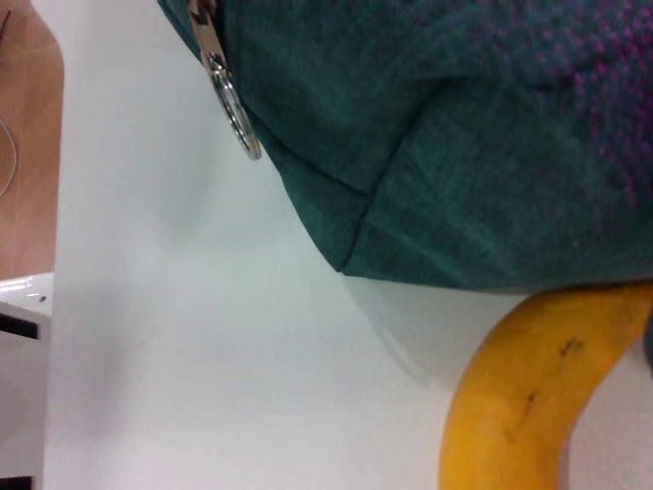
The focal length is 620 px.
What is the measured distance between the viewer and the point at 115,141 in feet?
0.929

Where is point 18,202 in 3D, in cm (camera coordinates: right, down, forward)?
(-64.8, -9.2, 128.6)

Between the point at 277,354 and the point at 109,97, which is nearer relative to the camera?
the point at 277,354

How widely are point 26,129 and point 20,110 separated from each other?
0.048 metres

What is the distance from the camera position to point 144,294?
264 mm

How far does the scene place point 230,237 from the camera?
0.261m

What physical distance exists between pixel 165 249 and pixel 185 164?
0.038 metres

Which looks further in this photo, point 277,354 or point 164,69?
point 164,69

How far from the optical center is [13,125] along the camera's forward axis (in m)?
1.342

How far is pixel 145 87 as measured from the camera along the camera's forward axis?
0.288 meters

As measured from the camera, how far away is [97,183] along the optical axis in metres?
0.279

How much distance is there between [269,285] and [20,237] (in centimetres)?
117.8

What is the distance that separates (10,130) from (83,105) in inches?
47.67

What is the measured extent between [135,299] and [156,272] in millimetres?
15

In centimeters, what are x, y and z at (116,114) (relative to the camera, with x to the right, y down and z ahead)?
(-10.0, -6.1, 28.7)

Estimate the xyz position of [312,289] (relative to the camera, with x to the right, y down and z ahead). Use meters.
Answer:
(-0.008, 0.017, 0.252)

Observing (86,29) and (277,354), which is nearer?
(277,354)

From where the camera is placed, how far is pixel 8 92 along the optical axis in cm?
136.4

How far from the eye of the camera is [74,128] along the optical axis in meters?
0.290

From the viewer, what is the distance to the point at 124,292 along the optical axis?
0.266m
